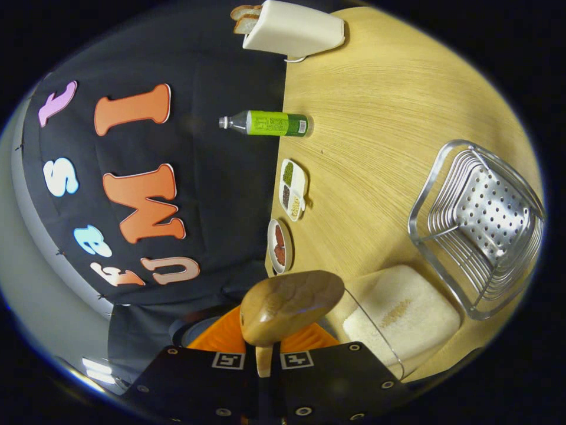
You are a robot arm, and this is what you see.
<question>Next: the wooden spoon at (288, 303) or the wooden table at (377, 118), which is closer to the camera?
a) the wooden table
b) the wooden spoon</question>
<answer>b)</answer>
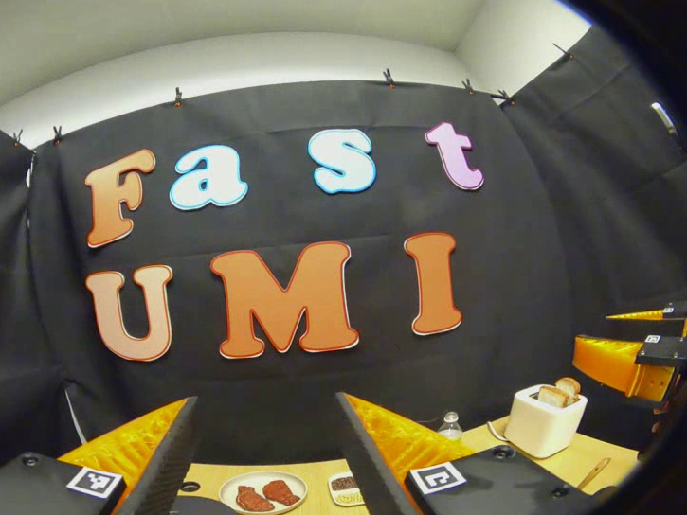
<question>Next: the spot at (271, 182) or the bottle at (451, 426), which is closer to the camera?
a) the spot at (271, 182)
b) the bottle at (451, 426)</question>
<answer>b)</answer>
